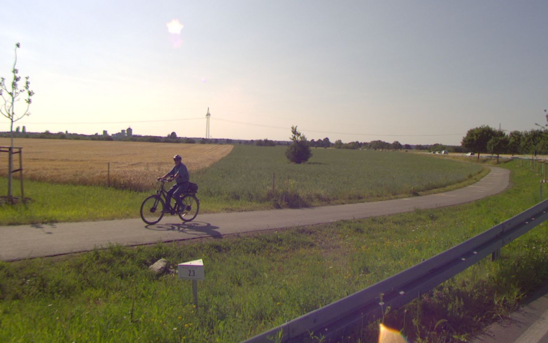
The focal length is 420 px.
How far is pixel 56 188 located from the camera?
17.4 meters

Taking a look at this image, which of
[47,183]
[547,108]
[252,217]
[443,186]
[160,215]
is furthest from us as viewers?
[547,108]

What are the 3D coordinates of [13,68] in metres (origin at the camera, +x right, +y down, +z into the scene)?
(-8.82, -3.35, 13.71)

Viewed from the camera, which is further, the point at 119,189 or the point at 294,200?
the point at 119,189

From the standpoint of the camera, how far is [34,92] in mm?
13581

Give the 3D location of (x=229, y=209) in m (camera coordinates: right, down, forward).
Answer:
(-1.51, 1.23, 14.29)

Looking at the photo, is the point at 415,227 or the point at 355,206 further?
the point at 355,206

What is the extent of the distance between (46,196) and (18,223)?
470cm

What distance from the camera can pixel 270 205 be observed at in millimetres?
15873

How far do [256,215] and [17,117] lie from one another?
8.53m

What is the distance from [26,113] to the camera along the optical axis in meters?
13.6

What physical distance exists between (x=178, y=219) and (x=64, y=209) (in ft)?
11.2

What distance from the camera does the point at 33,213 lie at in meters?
10.9

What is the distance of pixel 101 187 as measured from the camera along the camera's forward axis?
1840 centimetres

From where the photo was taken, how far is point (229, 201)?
16.1 meters

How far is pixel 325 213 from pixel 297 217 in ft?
5.56

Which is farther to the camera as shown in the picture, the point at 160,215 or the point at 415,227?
the point at 415,227

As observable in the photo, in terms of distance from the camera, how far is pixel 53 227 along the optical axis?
9.41 m

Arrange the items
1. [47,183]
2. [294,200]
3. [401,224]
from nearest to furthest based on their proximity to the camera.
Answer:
[401,224] → [294,200] → [47,183]

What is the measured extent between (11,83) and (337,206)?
41.1ft

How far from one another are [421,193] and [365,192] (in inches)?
220

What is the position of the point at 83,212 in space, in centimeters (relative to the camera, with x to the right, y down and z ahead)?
(-540, 113, 1180)

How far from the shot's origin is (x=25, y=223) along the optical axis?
9600mm
